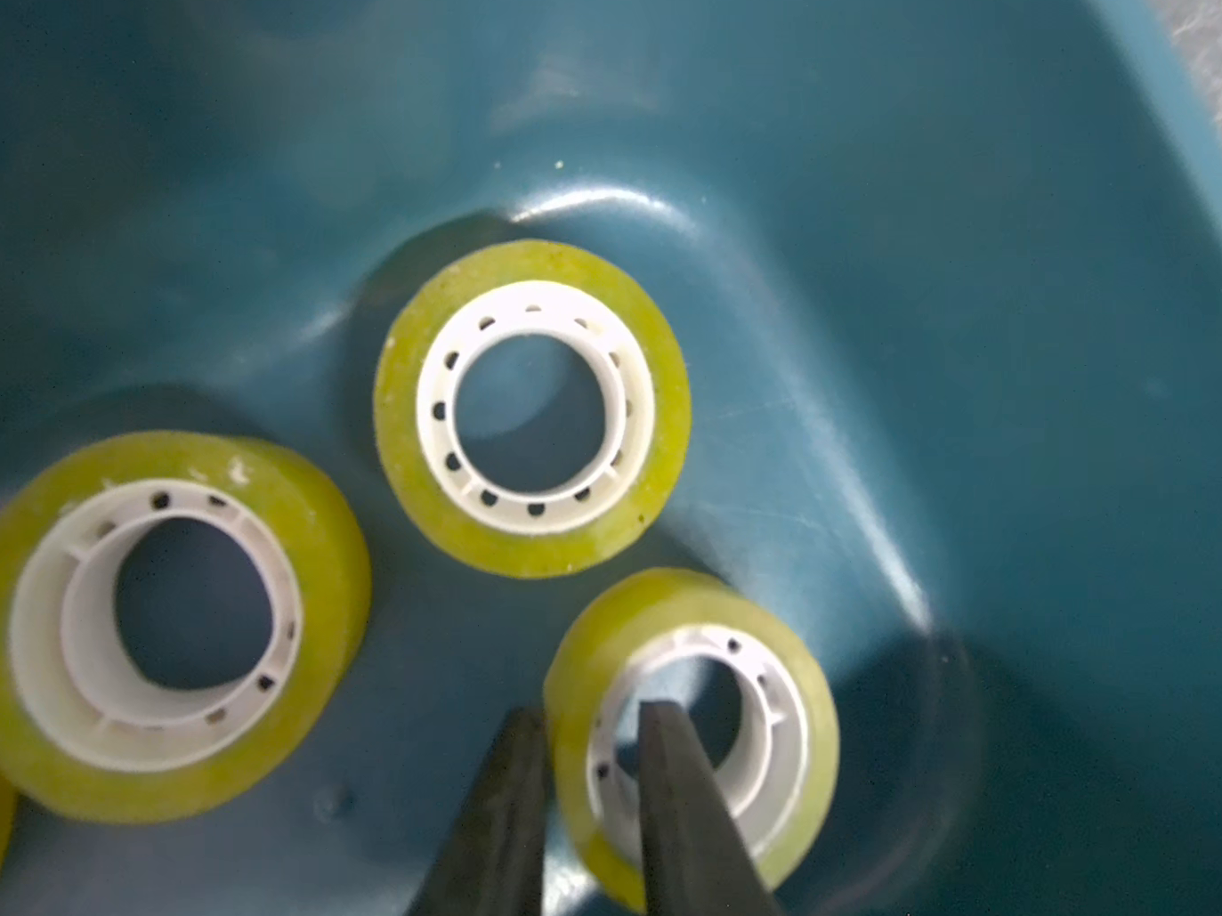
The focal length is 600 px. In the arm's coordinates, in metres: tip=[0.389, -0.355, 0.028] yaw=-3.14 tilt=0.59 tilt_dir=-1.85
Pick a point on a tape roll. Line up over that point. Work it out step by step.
Tape roll: pixel (121, 749)
Spot straight below the gripper: (582, 741)
Offset right in the image ≈ -0.063 m
Offset up in the image ≈ 0.006 m
Image right, in the arm's axes = (cos(yaw), sin(yaw)) = (cos(-3.14), sin(-3.14)) = (-1.000, -0.002)
Image up, in the arm's axes = (-sin(yaw), cos(yaw)) = (0.002, -1.000)
Move = offset right × image right + offset up × image up = -0.063 × (-1.000, -0.002) + 0.006 × (0.002, -1.000) = (0.063, -0.006) m
Target = tip + move = (0.389, -0.355) + (0.063, -0.006) = (0.452, -0.361) m
Length of the move = √(0.063² + (-0.006)²) = 0.063 m
Lined up to begin with (within 0.02 m)? 0.063 ≥ 0.02, so no
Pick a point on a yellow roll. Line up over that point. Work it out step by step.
Yellow roll: pixel (530, 285)
Spot straight below the gripper: (582, 741)
Offset right in the image ≈ -0.010 m
Offset up in the image ≈ 0.067 m
Image right, in the arm's axes = (cos(yaw), sin(yaw)) = (cos(-3.14), sin(-3.14)) = (-1.000, -0.002)
Image up, in the arm's axes = (-sin(yaw), cos(yaw)) = (0.002, -1.000)
Move = offset right × image right + offset up × image up = -0.010 × (-1.000, -0.002) + 0.067 × (0.002, -1.000) = (0.010, -0.067) m
Target = tip + move = (0.389, -0.355) + (0.010, -0.067) = (0.399, -0.422) m
Length of the move = √(0.010² + (-0.067)²) = 0.068 m
Lined up to begin with (within 0.02 m)? 0.068 ≥ 0.02, so no
